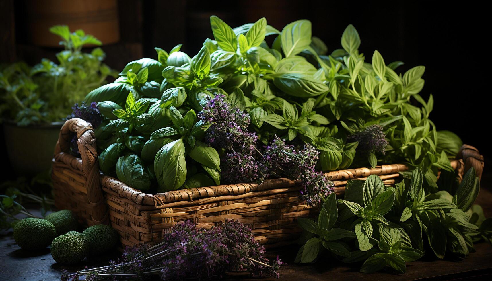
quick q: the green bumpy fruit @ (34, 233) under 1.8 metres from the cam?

yes

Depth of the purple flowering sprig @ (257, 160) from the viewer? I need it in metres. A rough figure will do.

It's about 0.76 metres away.

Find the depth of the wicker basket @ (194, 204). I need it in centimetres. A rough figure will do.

Roughly 71 centimetres from the viewpoint.

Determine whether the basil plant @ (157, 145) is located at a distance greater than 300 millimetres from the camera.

yes

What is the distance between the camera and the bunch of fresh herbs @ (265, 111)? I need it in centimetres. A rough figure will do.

The camera is 78 centimetres from the bunch of fresh herbs @ (265, 111).

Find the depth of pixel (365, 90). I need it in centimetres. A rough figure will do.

Pixel (365, 90) sits about 82 centimetres away.

